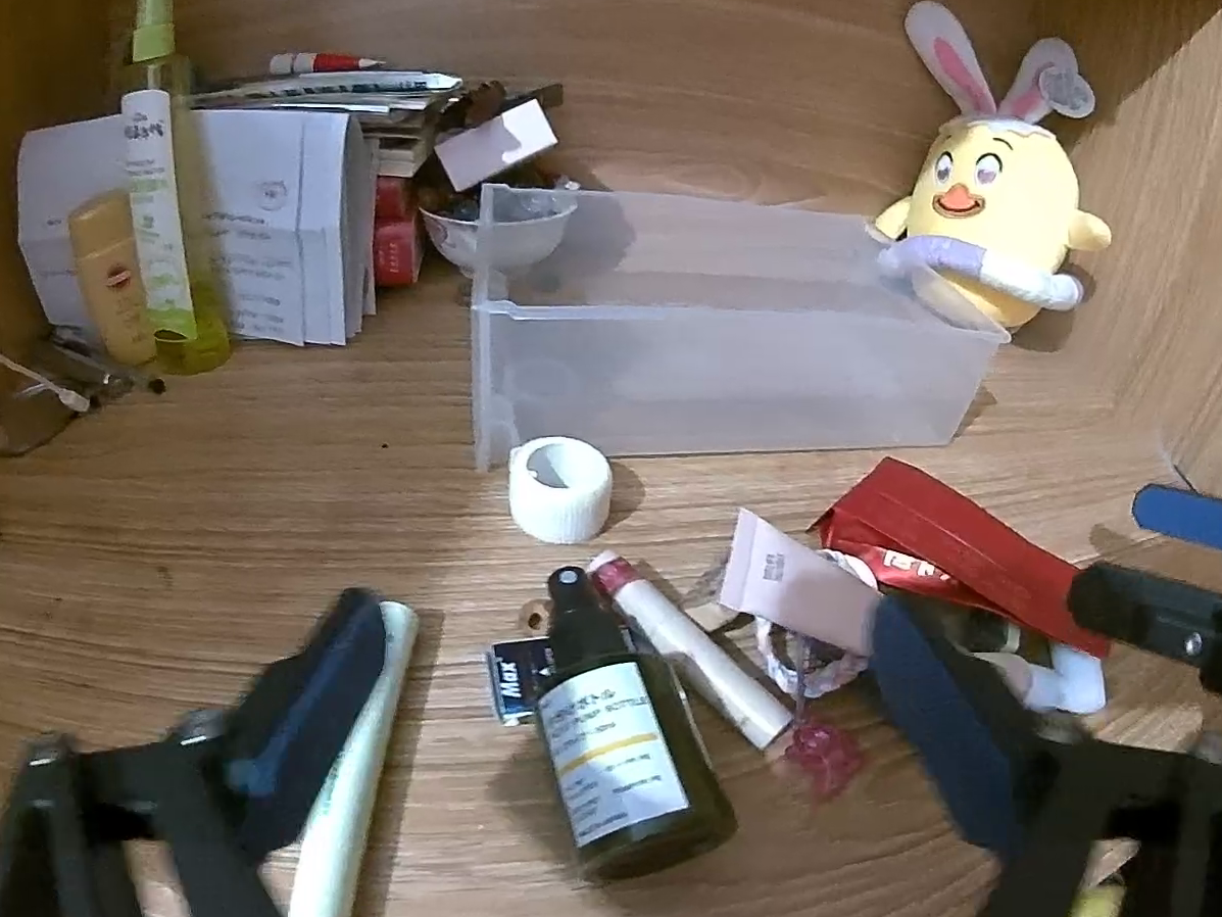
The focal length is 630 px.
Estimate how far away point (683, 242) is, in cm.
38.3
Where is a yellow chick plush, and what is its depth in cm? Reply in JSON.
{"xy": [990, 211], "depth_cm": 38.8}
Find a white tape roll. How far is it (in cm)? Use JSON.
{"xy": [566, 505], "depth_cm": 22.5}
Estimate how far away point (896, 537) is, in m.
0.22
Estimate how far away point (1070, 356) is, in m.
0.44
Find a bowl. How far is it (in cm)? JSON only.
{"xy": [526, 230], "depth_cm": 36.2}
